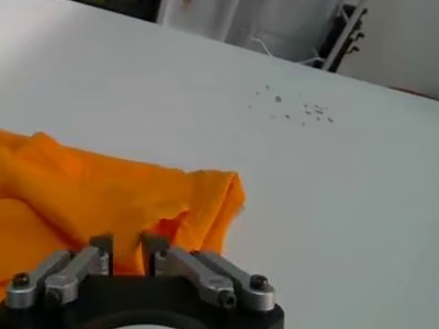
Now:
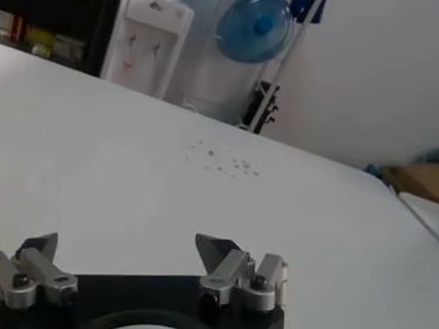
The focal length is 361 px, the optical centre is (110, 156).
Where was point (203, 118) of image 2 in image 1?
[270, 60]
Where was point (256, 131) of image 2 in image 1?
[334, 65]
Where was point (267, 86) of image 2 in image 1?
[351, 10]
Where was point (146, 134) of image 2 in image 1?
[206, 83]
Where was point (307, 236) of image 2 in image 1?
[388, 189]
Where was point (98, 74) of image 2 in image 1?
[154, 16]
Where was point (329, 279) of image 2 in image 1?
[411, 237]
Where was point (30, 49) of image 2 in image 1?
out of view
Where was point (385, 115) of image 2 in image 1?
out of view
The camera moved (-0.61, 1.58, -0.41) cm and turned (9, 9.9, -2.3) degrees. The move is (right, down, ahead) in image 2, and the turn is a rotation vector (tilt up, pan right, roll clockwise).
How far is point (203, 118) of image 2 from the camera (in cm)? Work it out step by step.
Match in image 1: (270, 60)
Lens distortion: small
Without the rotation = (270, 60) rotated by (-9, -9.9, 2.3) degrees = (199, 127)
Disparity in y = 127 - 118 = 9 px, too small to triangulate
Depth by eye ≈ 65.0 cm
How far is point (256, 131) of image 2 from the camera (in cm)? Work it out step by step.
Match in image 1: (334, 65)
Lens distortion: small
Without the rotation = (334, 65) rotated by (-9, -9.9, 2.3) degrees = (253, 135)
Disparity in y = 135 - 131 = 4 px, too small to triangulate
Depth by eye ≈ 183.5 cm
